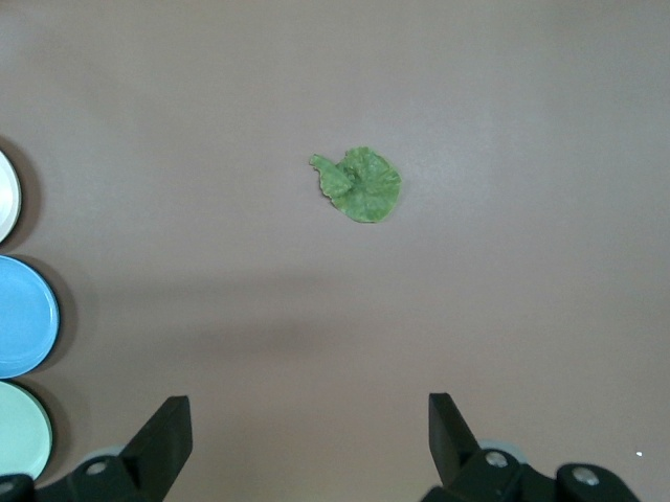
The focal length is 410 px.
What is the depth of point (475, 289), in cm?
62.8
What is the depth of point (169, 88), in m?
0.615
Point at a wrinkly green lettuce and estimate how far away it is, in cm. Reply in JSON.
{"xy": [361, 185], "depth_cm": 61.5}
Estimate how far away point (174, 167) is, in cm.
62.5
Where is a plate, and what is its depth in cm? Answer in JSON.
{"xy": [28, 305], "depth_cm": 64.1}
